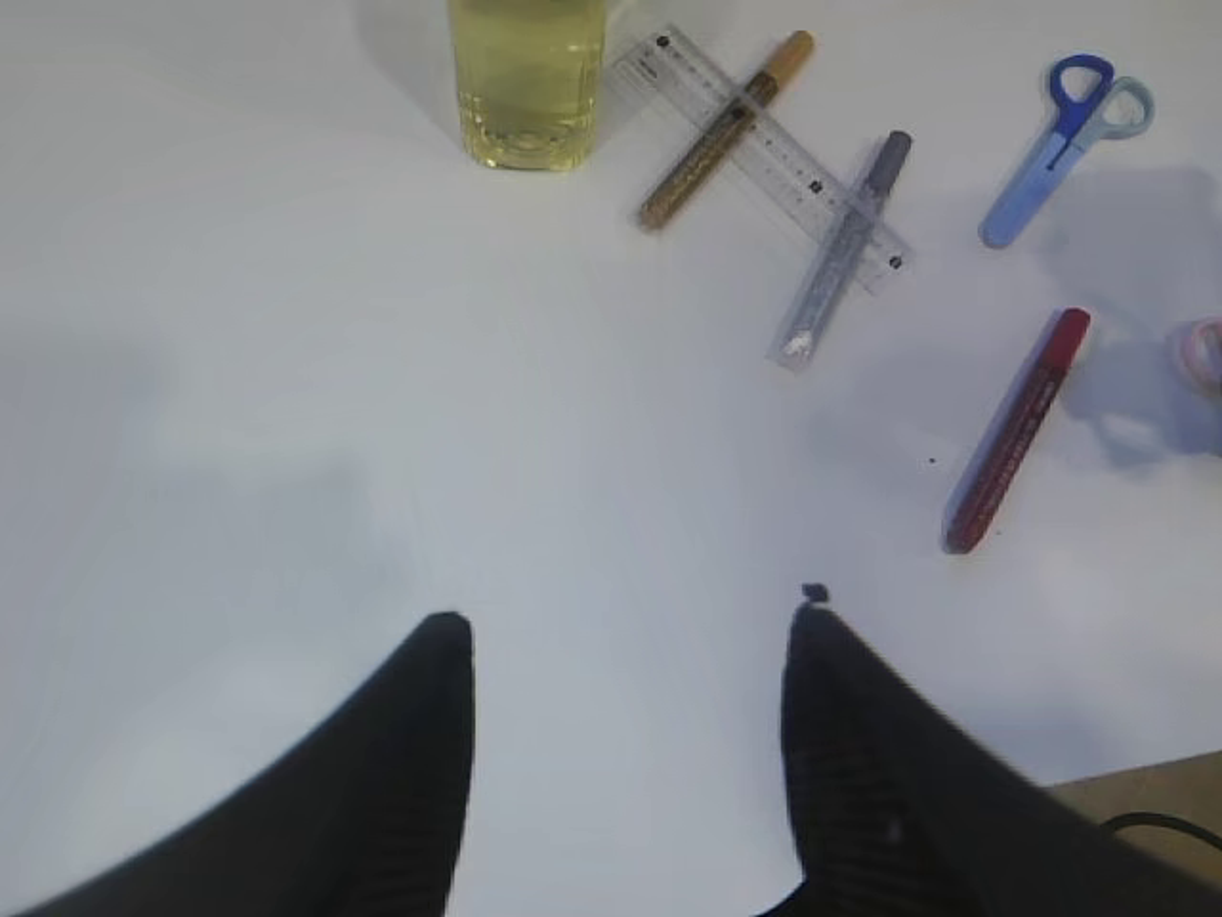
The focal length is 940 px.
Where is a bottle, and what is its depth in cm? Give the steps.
Pixel: (527, 56)
Edges: (459, 85), (596, 85)
Span in the image = 596 − 459 = 137 px
Physical span ≈ 5.6 cm
Depth = focal length × physical span ÷ span in the image = 940 × 5.6 ÷ 137 = 38.4 cm
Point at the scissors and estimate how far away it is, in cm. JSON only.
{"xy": [1083, 125], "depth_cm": 46.3}
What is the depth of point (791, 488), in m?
0.404
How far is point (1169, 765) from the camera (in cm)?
38.9
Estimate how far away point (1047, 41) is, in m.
0.479
